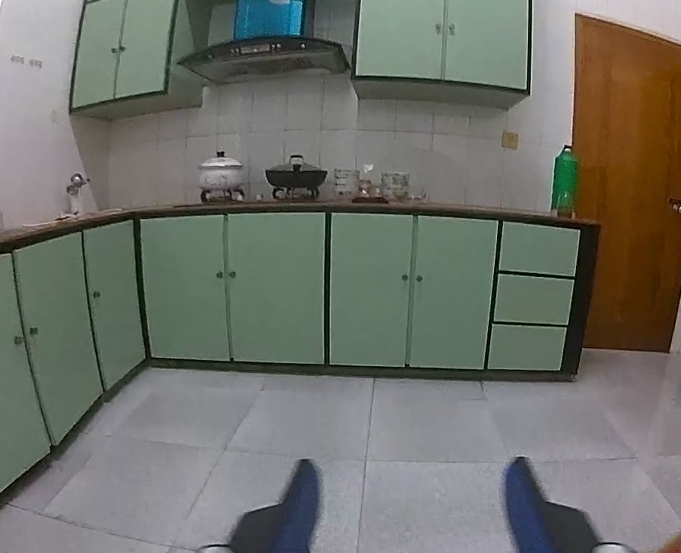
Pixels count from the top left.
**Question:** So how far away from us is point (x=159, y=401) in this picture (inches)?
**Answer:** 71.8 in

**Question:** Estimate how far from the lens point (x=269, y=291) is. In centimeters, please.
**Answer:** 205.3 cm

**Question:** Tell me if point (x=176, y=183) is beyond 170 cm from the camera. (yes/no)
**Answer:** yes

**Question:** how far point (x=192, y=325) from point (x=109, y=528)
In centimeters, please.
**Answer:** 117.9 cm

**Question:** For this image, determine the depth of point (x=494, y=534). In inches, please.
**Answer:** 40.5 in

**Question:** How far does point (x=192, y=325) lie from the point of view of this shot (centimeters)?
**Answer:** 212.7 cm

